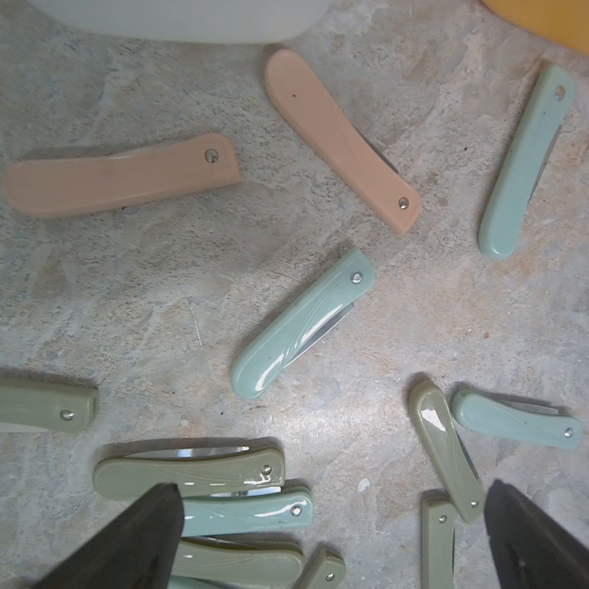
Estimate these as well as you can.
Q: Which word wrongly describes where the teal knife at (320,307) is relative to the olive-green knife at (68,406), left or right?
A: left
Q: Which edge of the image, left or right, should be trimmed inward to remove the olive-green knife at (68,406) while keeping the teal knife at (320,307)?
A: left
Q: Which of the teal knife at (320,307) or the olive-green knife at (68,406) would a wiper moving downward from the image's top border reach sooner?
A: the teal knife
